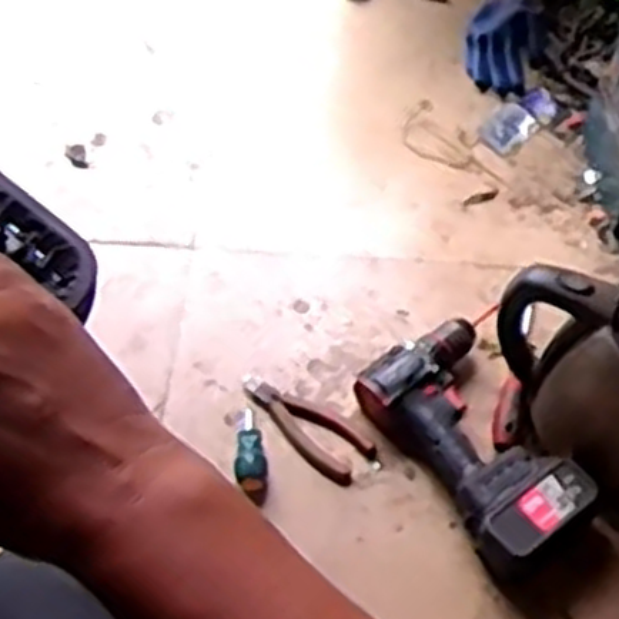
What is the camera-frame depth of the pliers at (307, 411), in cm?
104.8
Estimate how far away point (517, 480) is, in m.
0.957
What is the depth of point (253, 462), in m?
1.011
